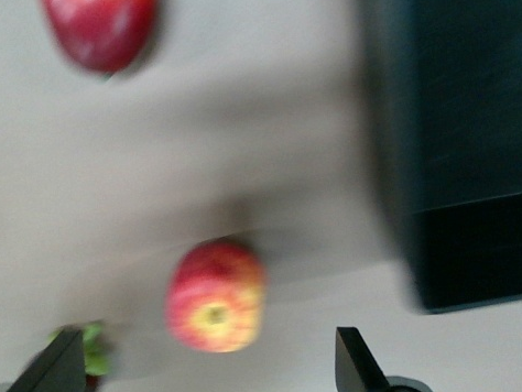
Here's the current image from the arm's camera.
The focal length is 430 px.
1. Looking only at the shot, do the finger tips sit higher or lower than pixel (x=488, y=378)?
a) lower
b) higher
b
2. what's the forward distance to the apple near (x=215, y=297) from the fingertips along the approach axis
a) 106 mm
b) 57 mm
a
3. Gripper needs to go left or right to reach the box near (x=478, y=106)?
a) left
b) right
b
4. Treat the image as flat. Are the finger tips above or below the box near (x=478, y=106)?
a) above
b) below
b
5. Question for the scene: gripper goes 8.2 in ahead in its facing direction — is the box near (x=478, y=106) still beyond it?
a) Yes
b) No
b
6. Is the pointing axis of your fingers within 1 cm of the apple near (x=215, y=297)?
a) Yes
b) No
b
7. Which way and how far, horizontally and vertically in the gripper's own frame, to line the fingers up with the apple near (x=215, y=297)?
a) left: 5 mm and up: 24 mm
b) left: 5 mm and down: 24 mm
b
